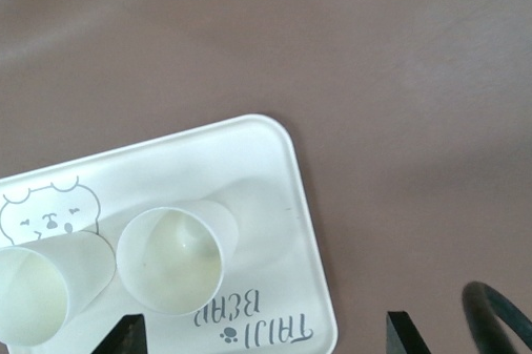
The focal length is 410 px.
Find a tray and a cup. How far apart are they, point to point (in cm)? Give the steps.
Tray: at (267, 324), depth: about 35.8 cm
Cup: at (29, 287), depth: about 33.0 cm
Gap in the image plane: about 19.7 cm
Depth gap = 35.8 - 33.0 = 2.8 cm
Straight-line distance = sqrt(gap in the image plane^2 + depth gap^2) = sqrt(19.7^2 + 2.8^2) = 19.9 cm
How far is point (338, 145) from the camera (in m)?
0.337
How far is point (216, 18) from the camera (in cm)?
33.7
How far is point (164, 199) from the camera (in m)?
0.358
